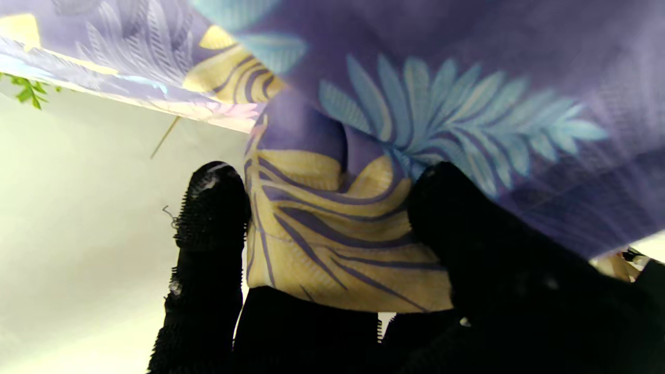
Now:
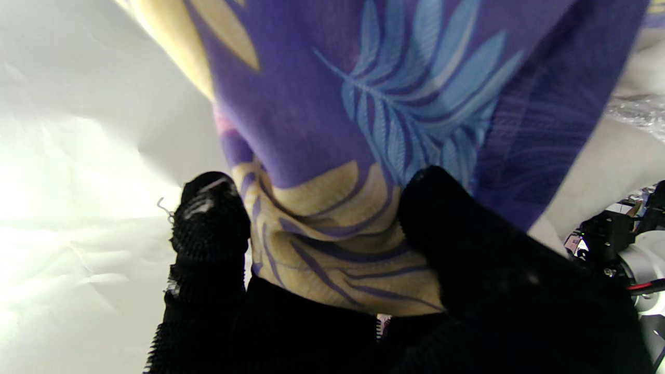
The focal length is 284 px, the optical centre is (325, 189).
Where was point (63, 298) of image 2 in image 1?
out of view
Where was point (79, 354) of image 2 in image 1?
out of view
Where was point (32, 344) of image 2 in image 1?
out of view
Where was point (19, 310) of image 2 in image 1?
out of view
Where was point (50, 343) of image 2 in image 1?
out of view
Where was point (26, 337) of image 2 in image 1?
out of view
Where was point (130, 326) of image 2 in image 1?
out of view
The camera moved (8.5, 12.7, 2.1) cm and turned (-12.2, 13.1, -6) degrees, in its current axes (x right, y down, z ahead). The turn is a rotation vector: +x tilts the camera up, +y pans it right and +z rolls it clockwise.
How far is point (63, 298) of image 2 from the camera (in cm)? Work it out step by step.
Match in image 1: out of view, so can't triangulate
Estimated depth ≈ 53.5 cm
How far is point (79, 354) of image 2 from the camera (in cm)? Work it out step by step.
Match in image 1: out of view, so can't triangulate
Estimated depth ≈ 57.1 cm
